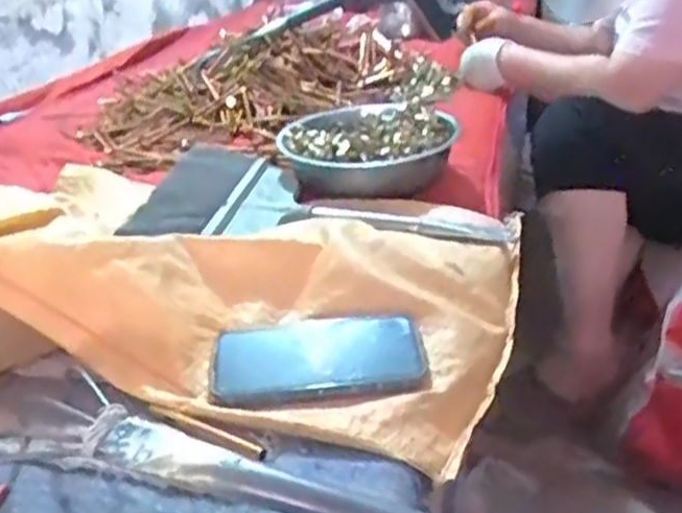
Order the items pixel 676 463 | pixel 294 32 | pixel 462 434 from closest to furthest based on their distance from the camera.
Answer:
1. pixel 462 434
2. pixel 676 463
3. pixel 294 32

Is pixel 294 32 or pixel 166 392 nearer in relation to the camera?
pixel 166 392

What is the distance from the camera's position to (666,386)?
39.19 inches

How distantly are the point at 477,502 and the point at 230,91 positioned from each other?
0.704m

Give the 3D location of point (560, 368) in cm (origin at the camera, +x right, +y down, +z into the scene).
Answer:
(32.7, 16.7, 110.3)

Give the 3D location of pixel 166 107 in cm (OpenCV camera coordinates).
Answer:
(-26.9, -23.0, 113.9)

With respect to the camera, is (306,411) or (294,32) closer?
(306,411)

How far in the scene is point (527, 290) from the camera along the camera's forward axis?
1.063 metres

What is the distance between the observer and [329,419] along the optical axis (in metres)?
0.522

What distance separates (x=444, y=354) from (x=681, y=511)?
71.8 cm

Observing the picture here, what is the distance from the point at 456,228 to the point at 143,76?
0.910m

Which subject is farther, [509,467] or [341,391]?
[509,467]

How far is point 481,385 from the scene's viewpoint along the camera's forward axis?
0.575 meters

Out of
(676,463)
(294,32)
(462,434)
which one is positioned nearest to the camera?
(462,434)

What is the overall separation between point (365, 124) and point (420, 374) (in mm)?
447

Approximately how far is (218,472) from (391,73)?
85.9cm

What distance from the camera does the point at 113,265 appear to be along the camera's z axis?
58.1cm

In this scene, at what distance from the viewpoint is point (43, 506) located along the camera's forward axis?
0.478 meters

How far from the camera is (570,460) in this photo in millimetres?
1128

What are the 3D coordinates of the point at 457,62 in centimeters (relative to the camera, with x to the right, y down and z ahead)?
(19.3, -32.1, 121.9)

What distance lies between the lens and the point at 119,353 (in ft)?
1.860

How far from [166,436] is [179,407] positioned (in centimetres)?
7.7

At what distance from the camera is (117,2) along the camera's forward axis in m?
1.520
